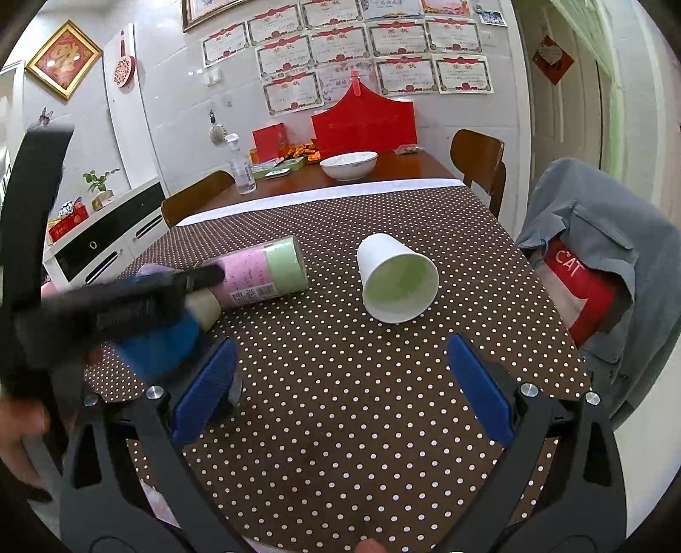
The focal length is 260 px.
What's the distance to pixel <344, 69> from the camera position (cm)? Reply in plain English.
Depth: 96.0 cm.

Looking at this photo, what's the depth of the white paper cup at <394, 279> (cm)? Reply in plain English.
That's 25.8 cm.

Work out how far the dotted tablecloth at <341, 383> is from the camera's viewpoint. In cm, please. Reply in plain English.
The dotted tablecloth at <341, 383> sits about 20.4 cm away.

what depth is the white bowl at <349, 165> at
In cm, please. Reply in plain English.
Roughly 64.9 cm.

